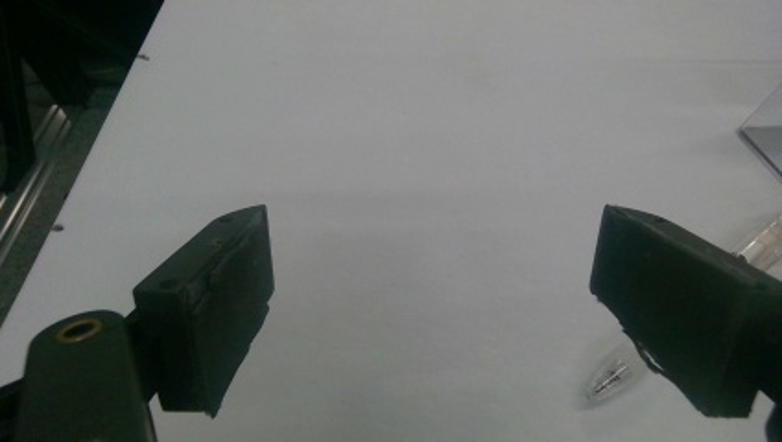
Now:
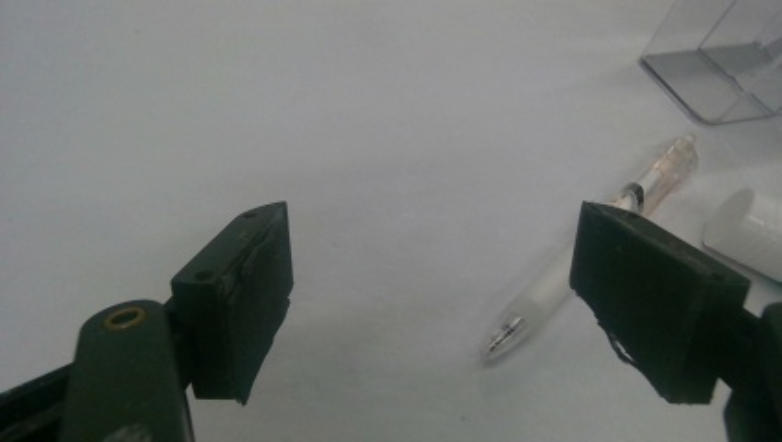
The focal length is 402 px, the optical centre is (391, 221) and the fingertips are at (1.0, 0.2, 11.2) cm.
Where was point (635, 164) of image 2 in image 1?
[733, 234]
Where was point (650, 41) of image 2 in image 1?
[752, 113]
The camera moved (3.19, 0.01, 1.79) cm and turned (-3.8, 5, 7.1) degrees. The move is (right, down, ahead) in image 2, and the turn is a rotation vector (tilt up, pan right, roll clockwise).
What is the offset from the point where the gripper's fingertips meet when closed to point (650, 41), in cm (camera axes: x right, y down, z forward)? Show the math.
In image 1: (752, 113)
Lens distortion: small
With the camera's turn undone = (752, 113) rotated by (3.8, -5, -7.1) degrees = (684, 52)
Shift in x = 684 − 650 = 34 px
Pixels from centre = 684 − 391 = 293 px
Depth = (focal length × move right − pixels from centre × move ahead) / shift = (402 × 3.19 − 293 × 1.79) / 34 = (1282.38 − 524.47) / 34 = 757.91 / 34 = 22.3 cm
Right of the camera ≈ 14.6 cm
Down from the camera ≈ -10.1 cm
From the fingertips = (right, down, depth) − fingertips = (14.6, -10.1, 22.3) − (1.0, 0.2, 11.2) = (13.6, -10.3, 11.1) cm
Would closing now pinch that exact spot? no
